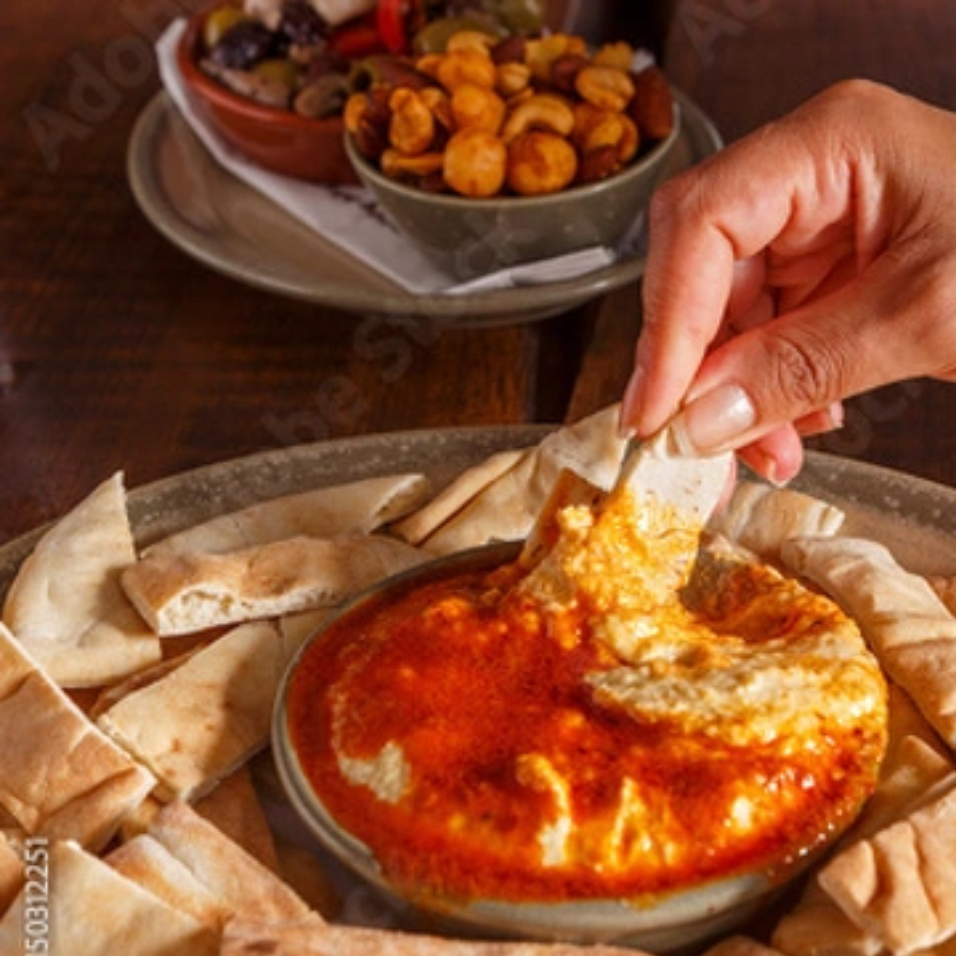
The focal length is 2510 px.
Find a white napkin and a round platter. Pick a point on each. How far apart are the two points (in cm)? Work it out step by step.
White napkin: at (365, 213), depth ≈ 83.7 cm
Round platter: at (319, 261), depth ≈ 81.2 cm
Gap in the image plane ≈ 2.2 cm
Depth gap = 83.7 - 81.2 = 2.5 cm
Straight-line distance = √(gap in the image plane² + depth gap²) = √(2.2² + 2.5²) = 3.3 cm
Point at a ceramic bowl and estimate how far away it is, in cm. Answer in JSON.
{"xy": [495, 912], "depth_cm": 52.9}
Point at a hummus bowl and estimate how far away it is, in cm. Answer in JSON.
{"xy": [527, 776], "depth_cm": 54.0}
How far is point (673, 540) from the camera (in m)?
0.60
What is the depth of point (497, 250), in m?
0.78
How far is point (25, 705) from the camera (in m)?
0.56
